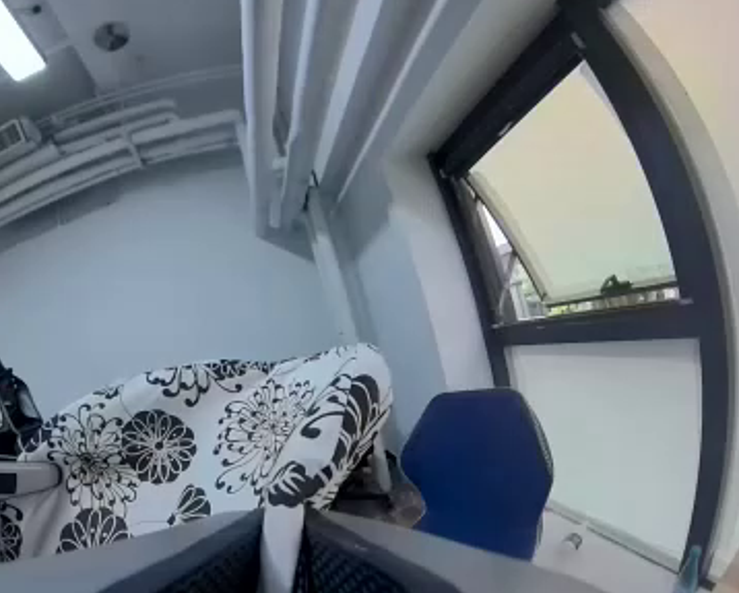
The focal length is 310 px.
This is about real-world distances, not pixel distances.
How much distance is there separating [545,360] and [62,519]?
3.797ft

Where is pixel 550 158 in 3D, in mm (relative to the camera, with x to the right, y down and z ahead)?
(555, -425, 914)

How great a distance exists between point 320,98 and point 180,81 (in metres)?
1.117

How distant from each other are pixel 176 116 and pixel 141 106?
0.224 meters

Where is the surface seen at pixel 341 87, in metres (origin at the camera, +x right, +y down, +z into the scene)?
(-0.069, -0.761, 1.067)

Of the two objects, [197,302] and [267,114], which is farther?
[197,302]

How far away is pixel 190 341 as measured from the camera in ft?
5.154

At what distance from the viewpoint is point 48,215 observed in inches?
52.79

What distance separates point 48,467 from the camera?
15.0 centimetres

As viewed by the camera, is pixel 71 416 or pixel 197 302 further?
pixel 197 302

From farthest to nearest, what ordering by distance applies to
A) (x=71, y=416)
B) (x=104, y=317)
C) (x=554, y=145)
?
(x=104, y=317) > (x=554, y=145) > (x=71, y=416)

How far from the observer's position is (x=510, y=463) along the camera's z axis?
0.525 meters

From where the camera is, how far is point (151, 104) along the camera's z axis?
1470 mm

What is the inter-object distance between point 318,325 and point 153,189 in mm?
1372

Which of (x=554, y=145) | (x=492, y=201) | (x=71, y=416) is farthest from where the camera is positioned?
(x=492, y=201)

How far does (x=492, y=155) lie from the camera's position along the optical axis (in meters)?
1.070

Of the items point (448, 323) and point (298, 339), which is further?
point (298, 339)

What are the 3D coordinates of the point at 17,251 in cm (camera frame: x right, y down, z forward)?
(-216.7, -41.6, 121.4)

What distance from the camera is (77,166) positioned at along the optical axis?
4.407 ft

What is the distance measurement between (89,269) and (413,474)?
1.996 m

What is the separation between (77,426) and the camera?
189 millimetres

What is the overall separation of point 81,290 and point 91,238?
333mm

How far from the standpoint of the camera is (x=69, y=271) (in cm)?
133.7
